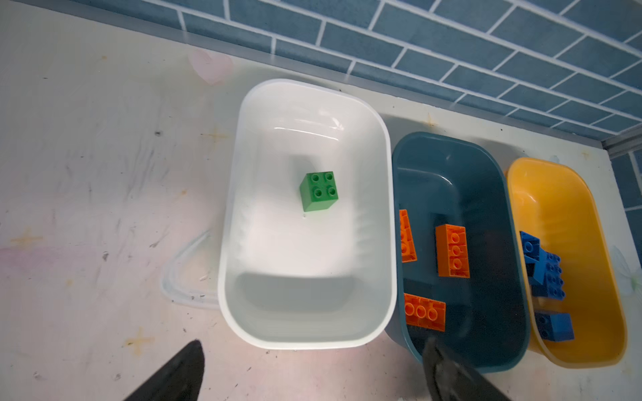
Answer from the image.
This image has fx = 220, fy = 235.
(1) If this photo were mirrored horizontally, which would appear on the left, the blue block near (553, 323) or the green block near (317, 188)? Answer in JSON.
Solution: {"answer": "the blue block"}
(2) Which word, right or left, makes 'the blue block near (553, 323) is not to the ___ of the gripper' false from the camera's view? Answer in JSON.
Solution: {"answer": "right"}
